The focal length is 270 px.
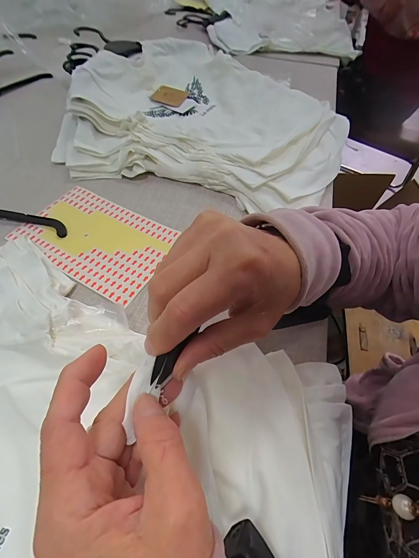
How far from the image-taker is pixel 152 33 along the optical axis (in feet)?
3.03

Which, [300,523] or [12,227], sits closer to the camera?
[300,523]

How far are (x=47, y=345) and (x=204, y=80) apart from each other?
0.59m

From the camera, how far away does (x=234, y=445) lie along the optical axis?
0.21 meters

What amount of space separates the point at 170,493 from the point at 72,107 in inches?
19.43

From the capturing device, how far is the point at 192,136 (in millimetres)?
429

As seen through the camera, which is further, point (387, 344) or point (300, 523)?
point (387, 344)

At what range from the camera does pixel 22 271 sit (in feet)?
0.97

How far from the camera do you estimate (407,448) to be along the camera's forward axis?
0.20 metres

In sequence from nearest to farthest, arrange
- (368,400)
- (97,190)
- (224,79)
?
(368,400)
(97,190)
(224,79)

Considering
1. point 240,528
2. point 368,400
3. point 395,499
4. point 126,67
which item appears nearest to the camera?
point 240,528

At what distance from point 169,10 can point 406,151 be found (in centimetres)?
116.5

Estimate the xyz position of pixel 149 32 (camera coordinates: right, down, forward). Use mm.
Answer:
(-204, -833, 916)

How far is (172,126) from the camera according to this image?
434mm

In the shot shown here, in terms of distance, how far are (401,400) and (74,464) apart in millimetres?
236

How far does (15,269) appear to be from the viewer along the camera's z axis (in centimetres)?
29.8

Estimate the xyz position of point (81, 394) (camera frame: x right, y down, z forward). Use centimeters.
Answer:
(-6.3, 5.7, 13.3)

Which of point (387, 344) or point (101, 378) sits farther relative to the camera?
point (387, 344)

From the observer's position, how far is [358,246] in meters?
0.23

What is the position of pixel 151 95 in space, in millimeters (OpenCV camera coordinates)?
(-113, -355, 525)

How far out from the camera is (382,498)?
20.2cm

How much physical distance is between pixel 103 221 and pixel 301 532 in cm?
37.6
